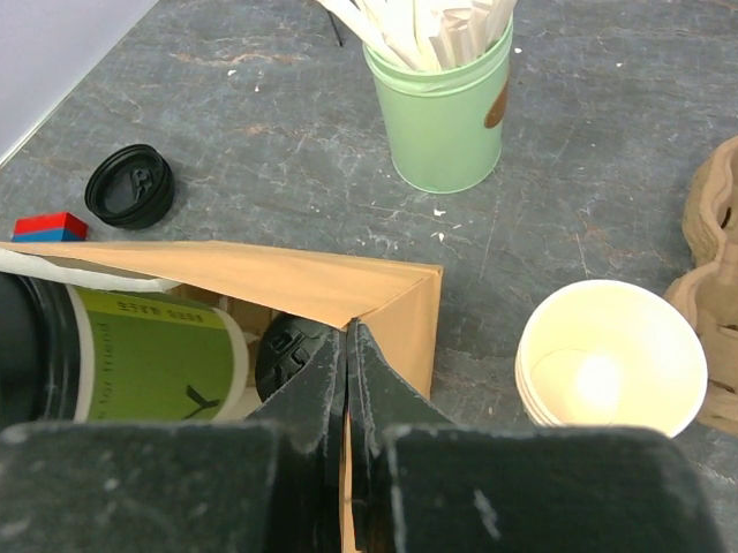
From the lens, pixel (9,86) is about 636 mm away.
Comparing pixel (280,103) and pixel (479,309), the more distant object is pixel (280,103).
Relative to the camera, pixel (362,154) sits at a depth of 511 mm.
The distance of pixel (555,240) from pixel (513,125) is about 129 mm.
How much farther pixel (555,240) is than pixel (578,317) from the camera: 128 mm.
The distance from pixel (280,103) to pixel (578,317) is 401 mm.
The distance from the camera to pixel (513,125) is 492 mm.
